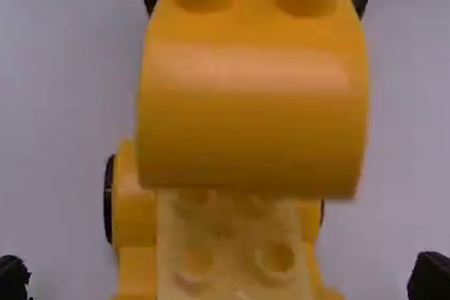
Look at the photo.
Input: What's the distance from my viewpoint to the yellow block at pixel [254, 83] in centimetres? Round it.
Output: Approx. 5 centimeters.
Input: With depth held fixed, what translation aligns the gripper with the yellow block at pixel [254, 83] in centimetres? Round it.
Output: 0 centimeters to the right, then 5 centimeters up.
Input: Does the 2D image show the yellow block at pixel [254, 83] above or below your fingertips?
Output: Above.
